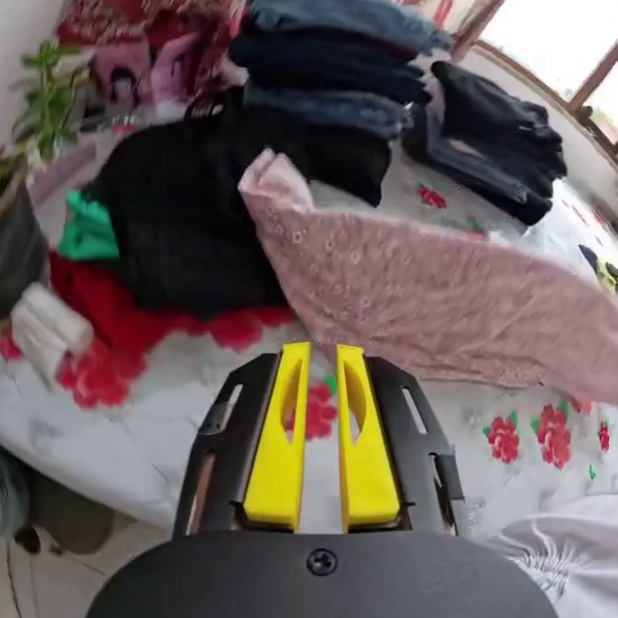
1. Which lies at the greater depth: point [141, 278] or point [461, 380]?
Point [461, 380].
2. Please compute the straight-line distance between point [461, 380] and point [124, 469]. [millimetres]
460mm.
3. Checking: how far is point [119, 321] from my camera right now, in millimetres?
287mm.
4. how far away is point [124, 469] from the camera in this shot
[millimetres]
233mm.
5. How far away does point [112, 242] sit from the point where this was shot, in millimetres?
295mm.
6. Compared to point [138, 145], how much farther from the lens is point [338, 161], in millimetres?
164mm.
